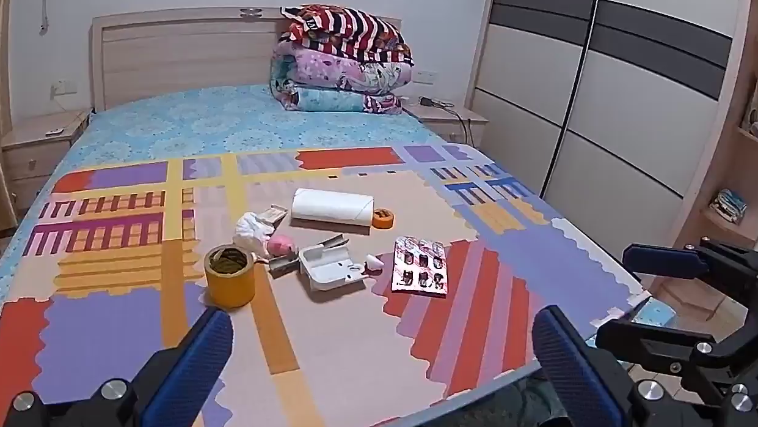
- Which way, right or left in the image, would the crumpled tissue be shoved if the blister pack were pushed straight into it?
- left
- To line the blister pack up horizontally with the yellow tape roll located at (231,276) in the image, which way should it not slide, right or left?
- right
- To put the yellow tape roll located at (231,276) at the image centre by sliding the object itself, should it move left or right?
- right
